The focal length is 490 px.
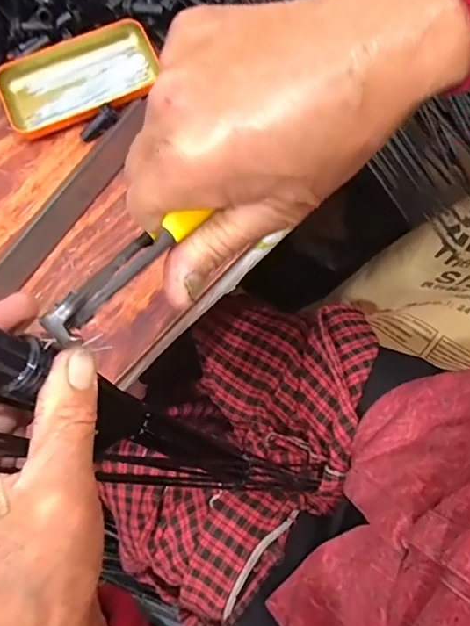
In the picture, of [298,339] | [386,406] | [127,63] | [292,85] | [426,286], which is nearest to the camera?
[292,85]

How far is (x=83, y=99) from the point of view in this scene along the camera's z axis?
1.529ft

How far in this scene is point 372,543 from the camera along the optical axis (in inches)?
15.15

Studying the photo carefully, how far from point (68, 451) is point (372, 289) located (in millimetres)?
702

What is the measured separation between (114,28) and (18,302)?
15.18 inches

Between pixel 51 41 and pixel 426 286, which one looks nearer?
pixel 51 41

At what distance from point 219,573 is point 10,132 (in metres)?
0.485

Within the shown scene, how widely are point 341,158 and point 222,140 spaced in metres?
0.044

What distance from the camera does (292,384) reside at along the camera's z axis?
0.587 m

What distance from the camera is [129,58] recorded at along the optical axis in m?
0.477

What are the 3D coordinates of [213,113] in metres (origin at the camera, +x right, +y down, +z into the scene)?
(-0.007, -0.066, 0.166)

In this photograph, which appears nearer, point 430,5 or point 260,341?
point 430,5

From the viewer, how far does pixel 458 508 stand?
28.3 cm

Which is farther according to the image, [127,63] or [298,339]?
[298,339]

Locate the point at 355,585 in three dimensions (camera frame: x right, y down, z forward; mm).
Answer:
(95, 215, 384)

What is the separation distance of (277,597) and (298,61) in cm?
47.5

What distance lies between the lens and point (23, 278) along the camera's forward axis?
42.4cm

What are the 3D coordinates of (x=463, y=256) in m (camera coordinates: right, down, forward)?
(0.298, -0.073, 0.652)

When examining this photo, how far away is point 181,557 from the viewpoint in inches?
20.93

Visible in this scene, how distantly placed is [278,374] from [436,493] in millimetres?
252

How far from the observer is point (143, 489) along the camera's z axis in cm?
55.9

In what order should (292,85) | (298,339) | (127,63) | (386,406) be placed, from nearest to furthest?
(292,85), (127,63), (386,406), (298,339)

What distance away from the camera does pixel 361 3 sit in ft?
0.569
